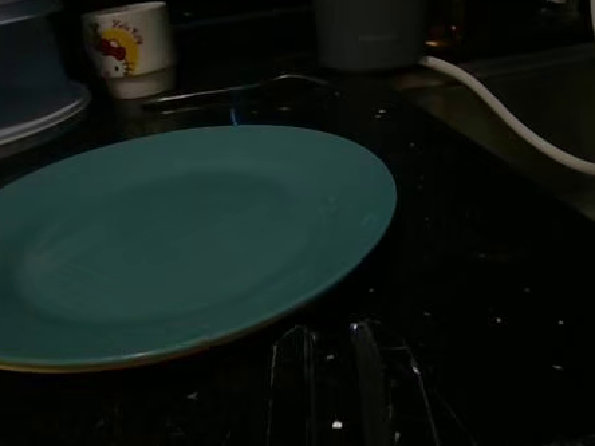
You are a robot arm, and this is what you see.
Query: How is the mug positioned relative to the camera? Give its x, y, z in cm, where the axes are x right, y down, z forward.
Result: (-16.3, -19.1, 51.0)
